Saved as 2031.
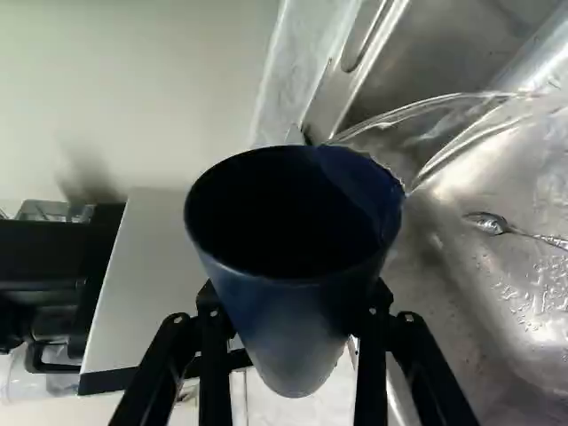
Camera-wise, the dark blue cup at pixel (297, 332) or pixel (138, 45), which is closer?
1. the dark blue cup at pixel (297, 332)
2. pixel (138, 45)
1
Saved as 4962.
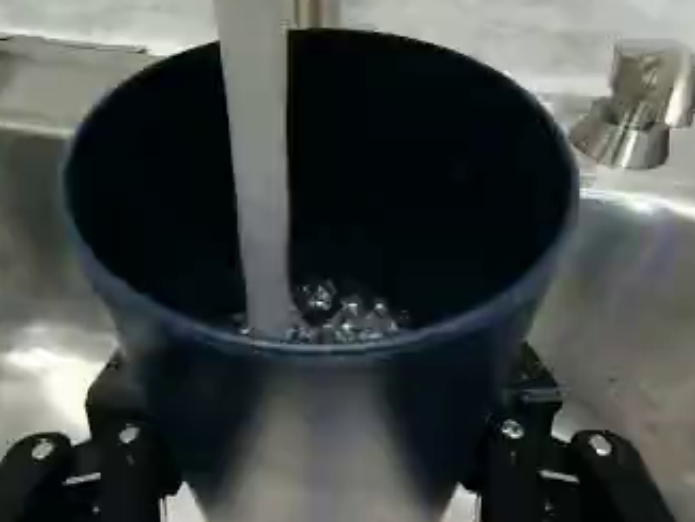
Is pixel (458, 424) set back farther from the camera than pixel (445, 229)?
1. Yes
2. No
2
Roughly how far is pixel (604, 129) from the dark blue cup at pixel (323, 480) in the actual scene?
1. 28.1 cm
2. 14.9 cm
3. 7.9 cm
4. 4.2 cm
1
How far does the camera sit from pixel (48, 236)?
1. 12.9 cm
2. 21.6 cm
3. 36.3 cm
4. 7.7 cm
3
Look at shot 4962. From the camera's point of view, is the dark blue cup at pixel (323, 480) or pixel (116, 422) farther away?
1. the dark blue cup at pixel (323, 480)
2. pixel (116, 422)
2
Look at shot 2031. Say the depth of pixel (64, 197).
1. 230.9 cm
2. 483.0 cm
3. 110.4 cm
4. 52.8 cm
4
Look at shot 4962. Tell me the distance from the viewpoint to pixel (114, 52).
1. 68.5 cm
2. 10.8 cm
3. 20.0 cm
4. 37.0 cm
4
